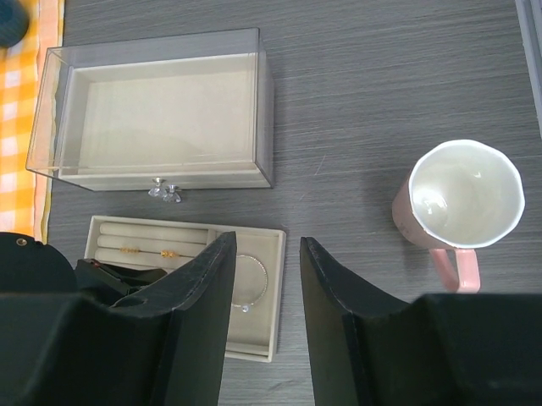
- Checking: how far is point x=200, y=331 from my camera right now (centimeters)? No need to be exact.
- approx. 8 cm
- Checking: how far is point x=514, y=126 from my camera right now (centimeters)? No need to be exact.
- approx. 36 cm
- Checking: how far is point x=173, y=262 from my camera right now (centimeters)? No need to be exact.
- approx. 37 cm
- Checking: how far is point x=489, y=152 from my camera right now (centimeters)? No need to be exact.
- approx. 25 cm
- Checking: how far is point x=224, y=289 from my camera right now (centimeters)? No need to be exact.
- approx. 12 cm
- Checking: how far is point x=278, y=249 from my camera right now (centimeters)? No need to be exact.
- approx. 37 cm
